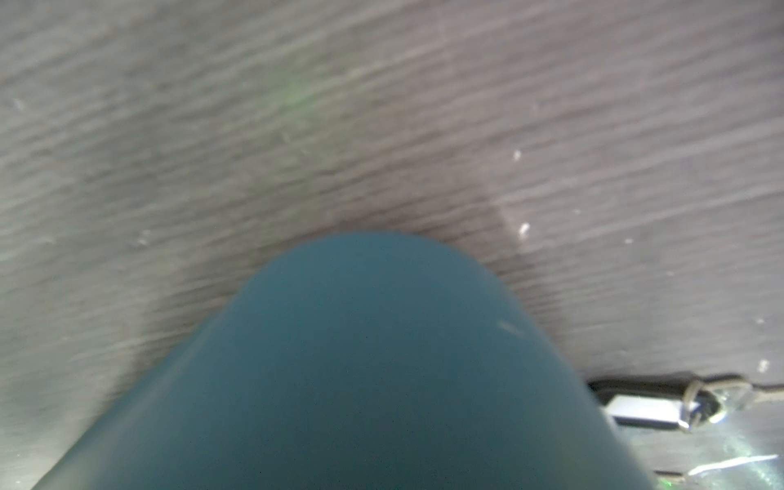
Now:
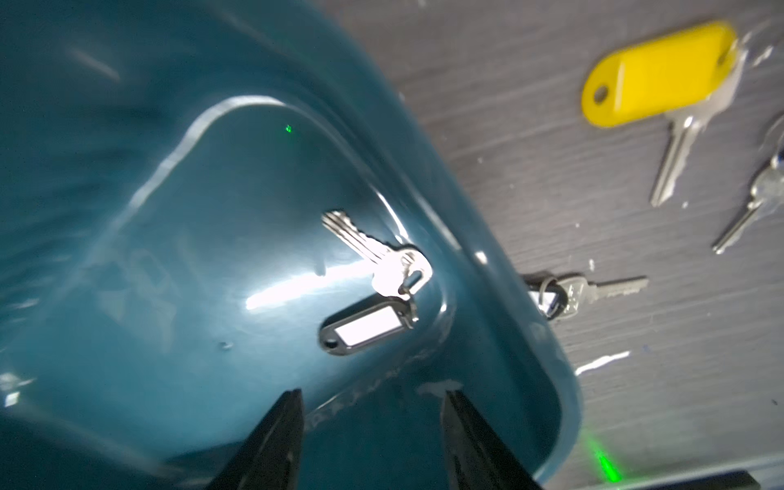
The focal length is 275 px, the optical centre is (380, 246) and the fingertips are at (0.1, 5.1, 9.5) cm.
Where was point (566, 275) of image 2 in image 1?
[718, 378]
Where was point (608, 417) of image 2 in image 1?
out of view
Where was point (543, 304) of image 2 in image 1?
[686, 413]
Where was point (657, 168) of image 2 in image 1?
out of view
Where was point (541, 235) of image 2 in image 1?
[698, 332]
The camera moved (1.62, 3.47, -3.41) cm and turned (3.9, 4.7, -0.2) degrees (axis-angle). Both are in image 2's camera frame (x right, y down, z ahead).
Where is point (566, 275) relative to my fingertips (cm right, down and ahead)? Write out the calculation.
Match in image 1: (718, 378)
Lens distortion: small
Corrected for the turn = (718, 378) rotated by (-3.9, -4.7, 0.2) degrees = (676, 390)
Disparity in y = 390 − 275 = 115 px
Pixels from centre = 390 − 246 = 144 px
Depth = (focal length × move down − pixels from centre × move ahead) / disparity = (275 × 3.47 − 144 × (-3.41)) / 115 = (954.25 − (-491.04)) / 115 = 1445.29 / 115 = 12.6 cm
Right of the camera = (x − centre x) × depth / focal length = (566 − 380) × 12.6 / 275 = 8.5 cm
Down from the camera = (y − centre y) × depth / focal length = (275 − 246) × 12.6 / 275 = 1.3 cm
Offset = (right, down, depth) − fingertips = (8.5, 1.3, 12.6) − (0.1, 5.1, 9.5) = (8.4, -3.8, 3.1) cm
Is that point where the fingertips would close? no
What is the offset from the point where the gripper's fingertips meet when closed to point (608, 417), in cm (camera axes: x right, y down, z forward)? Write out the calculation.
Match in image 1: out of view, so can't triangulate
Depth by eye ≈ 18.8 cm
Right of the camera ≈ 15.7 cm
Down from the camera ≈ 11.0 cm
Offset = (right, down, depth) − fingertips = (15.7, 11.0, 18.8) − (0.1, 5.1, 9.5) = (15.6, 5.9, 9.3) cm
Is that point where the fingertips would close? no
